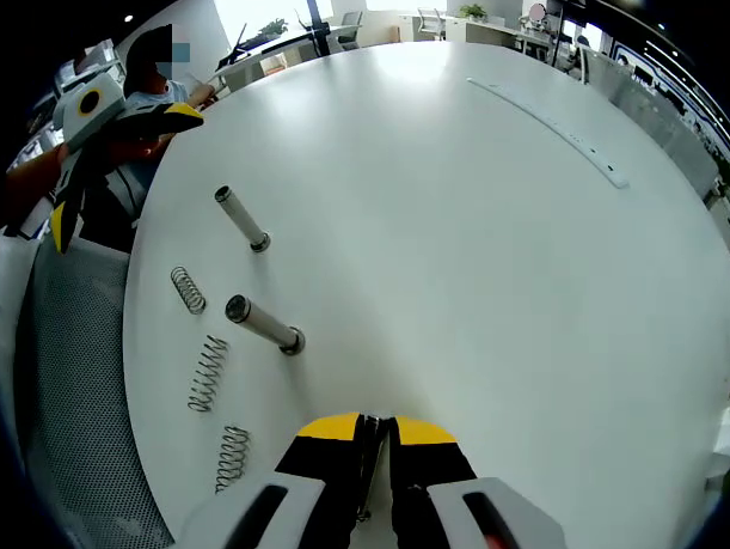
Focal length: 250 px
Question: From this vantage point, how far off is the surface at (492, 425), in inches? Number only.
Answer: 4.1

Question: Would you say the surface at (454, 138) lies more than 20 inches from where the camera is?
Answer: No.

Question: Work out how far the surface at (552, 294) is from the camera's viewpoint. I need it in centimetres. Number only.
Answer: 13.2

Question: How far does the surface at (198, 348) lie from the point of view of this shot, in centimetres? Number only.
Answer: 14.9

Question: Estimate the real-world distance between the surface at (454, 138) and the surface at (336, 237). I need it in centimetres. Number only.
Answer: 16.4

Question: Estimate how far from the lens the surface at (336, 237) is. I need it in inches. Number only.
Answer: 6.9

